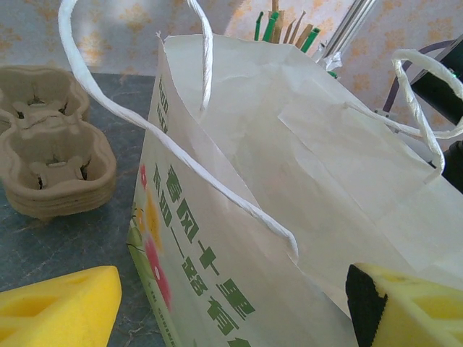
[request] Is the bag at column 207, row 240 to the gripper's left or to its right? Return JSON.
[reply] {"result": "left"}
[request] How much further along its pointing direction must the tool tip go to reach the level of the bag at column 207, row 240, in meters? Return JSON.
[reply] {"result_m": 0.043}
